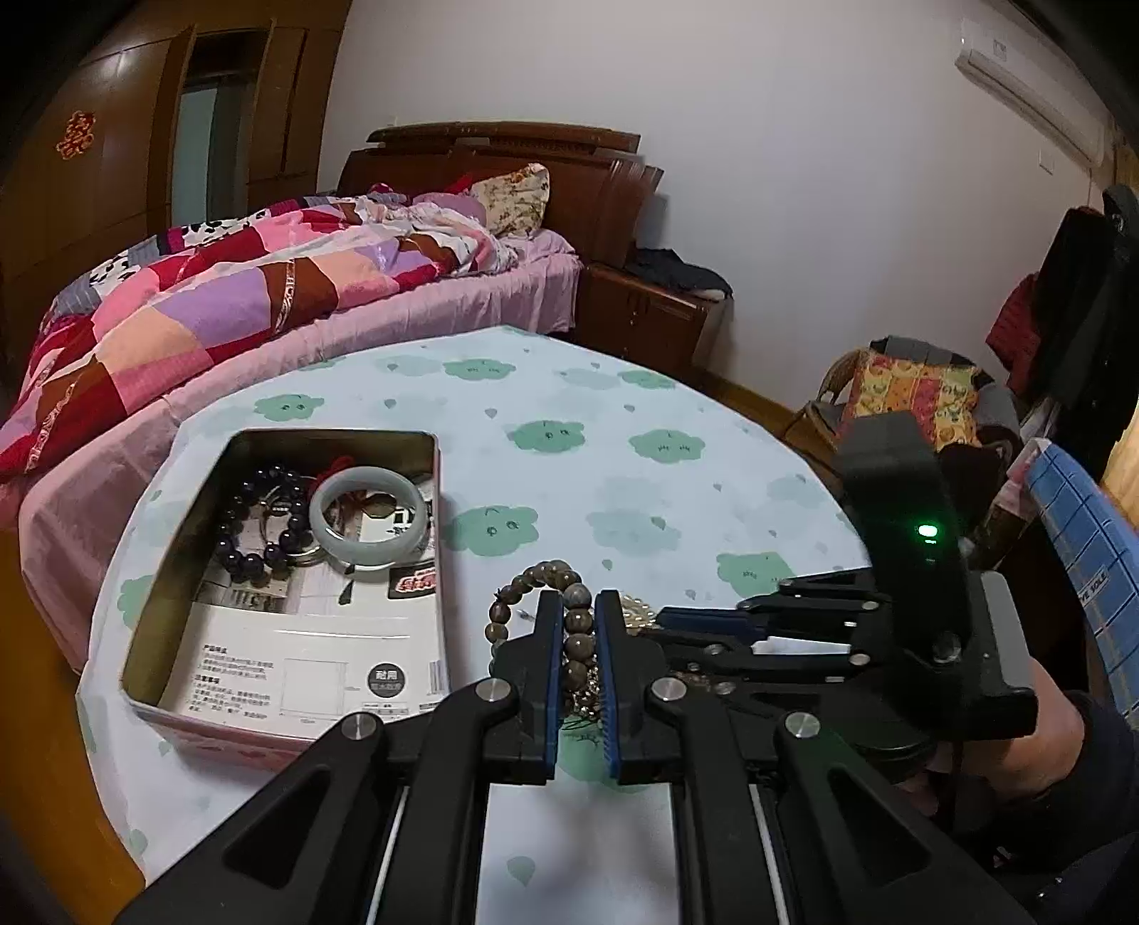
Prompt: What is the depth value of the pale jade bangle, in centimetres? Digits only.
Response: 22.3

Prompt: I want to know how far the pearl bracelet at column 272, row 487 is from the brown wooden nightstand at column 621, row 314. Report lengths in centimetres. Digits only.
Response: 155.0

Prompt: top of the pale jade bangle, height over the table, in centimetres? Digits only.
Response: 2.2

